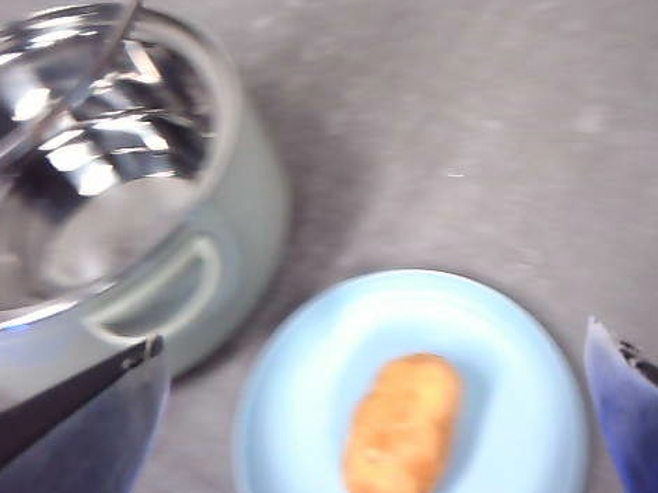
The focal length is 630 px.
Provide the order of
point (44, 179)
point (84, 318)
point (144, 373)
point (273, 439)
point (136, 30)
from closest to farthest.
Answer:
point (144, 373) → point (84, 318) → point (273, 439) → point (136, 30) → point (44, 179)

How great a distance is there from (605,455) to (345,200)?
1.291ft

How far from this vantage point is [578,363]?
0.387 m

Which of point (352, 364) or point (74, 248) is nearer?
point (352, 364)

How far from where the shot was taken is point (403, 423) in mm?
336

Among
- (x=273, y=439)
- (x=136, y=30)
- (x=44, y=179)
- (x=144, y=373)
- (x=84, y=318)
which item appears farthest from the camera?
(x=44, y=179)

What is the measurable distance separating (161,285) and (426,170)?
0.228 meters

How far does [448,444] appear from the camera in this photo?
342 mm

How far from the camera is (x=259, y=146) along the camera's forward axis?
404 millimetres

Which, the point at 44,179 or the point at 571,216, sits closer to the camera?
the point at 571,216

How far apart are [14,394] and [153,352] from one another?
0.339m

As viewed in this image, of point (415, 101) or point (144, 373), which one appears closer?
point (144, 373)

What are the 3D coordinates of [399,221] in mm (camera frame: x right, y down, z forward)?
(52, -18, 463)

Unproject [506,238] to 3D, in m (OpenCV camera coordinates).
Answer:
(0.125, -0.005, 0.439)

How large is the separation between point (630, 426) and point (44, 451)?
0.078 meters

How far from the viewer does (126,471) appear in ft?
0.307

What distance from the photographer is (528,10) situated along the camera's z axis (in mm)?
539

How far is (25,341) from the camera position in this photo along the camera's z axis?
0.332 metres

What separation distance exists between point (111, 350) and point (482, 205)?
26.5cm

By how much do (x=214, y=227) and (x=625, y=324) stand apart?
26.1cm

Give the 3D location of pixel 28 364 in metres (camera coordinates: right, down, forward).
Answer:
(-0.158, 0.062, 0.352)

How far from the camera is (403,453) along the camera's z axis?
331mm

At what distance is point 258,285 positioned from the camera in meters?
0.410
